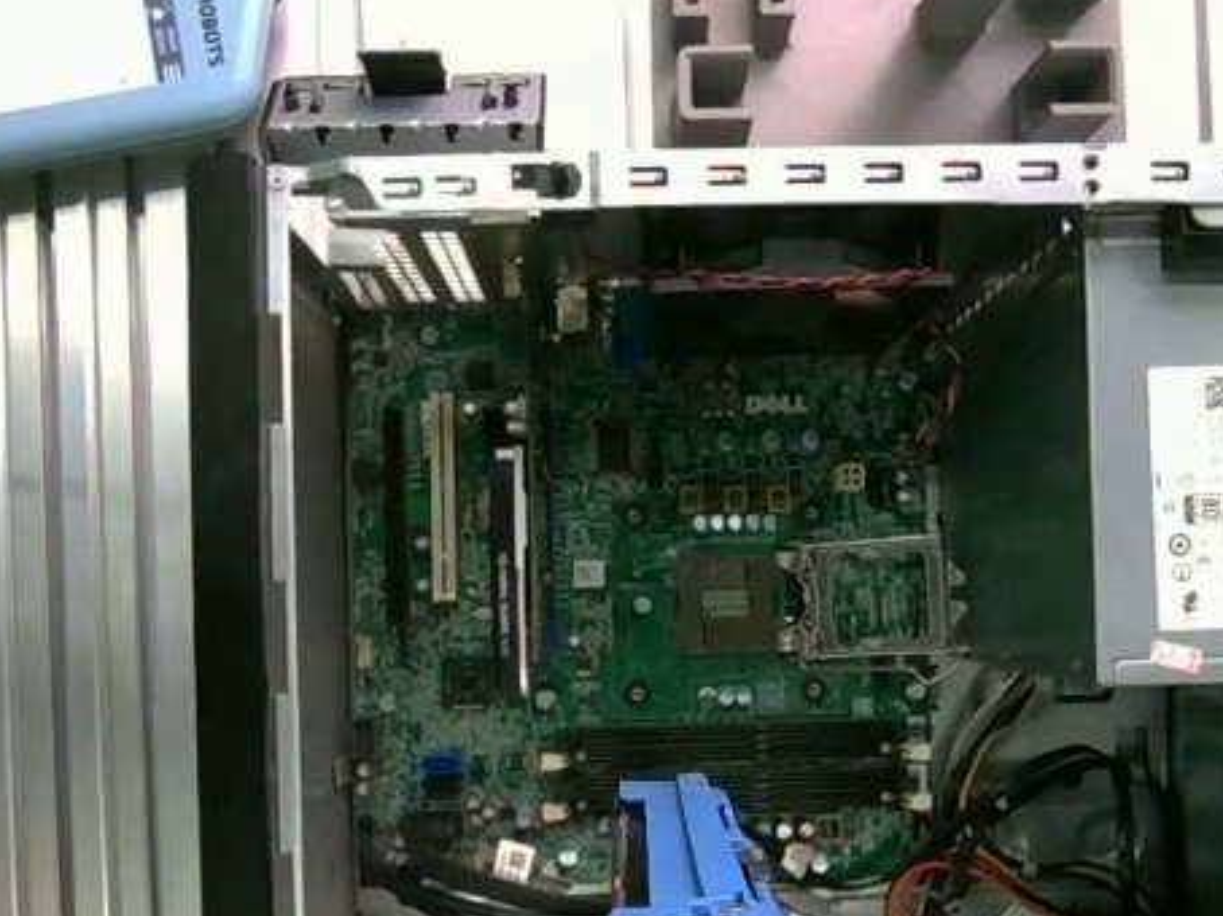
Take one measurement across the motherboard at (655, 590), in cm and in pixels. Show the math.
Physical size ~ 24.6 cm
Edge pixels: (350, 596), (945, 586)
Size in the image = sqrt((945 - 350)**2 + (596 - 586)**2) = 595 px
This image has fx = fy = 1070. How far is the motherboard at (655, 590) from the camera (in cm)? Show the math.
Depth = focal length * physical size / size in the image = 1070 * 24.6 / 595 = 44.2 cm
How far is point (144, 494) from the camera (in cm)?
46.4
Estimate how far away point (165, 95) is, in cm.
43.2
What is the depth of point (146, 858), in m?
0.465
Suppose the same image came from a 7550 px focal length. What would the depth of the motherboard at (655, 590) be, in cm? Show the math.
Depth = focal length * physical size / size in the image = 7550 * 24.6 / 595 = 312.2 cm
